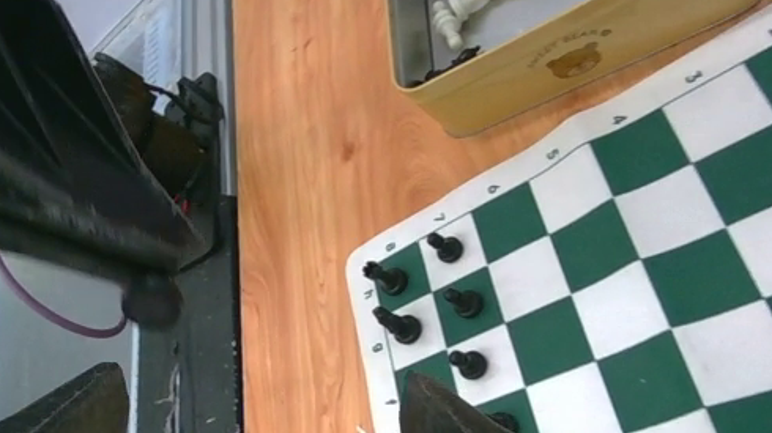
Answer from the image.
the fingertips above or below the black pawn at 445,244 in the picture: Below.
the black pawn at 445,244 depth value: 0.391 metres.
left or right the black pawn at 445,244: Right.
